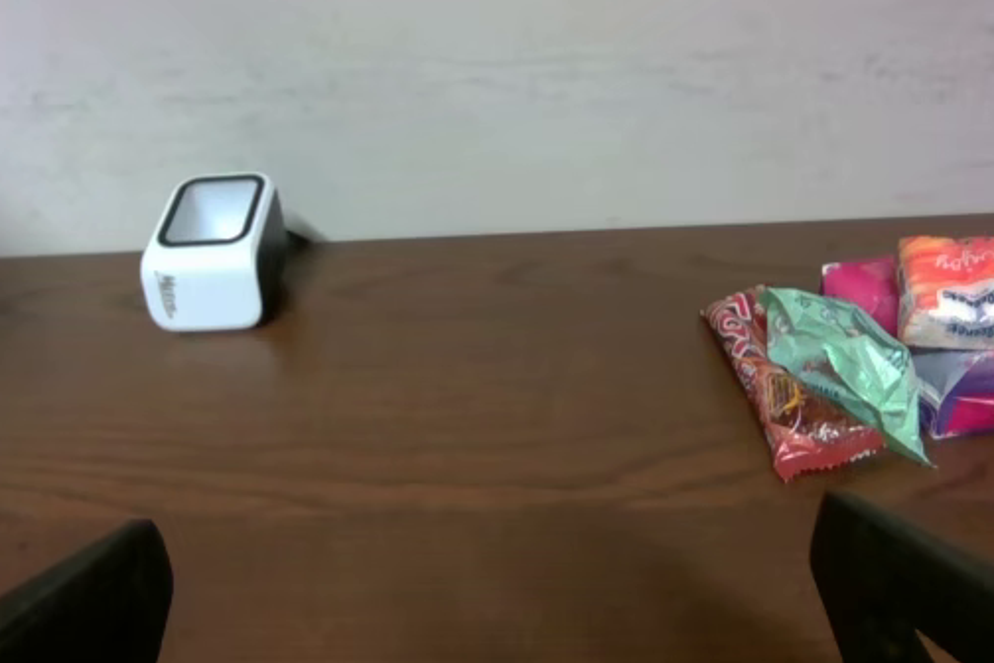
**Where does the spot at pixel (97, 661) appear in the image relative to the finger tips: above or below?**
Below.

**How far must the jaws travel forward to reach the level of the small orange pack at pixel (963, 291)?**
23.2 centimetres.

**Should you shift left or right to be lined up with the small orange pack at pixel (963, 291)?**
Right.

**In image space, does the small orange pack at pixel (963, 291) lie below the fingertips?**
No.

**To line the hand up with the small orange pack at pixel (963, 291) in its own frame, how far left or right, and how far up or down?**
24.8 centimetres right and 4.4 centimetres down.

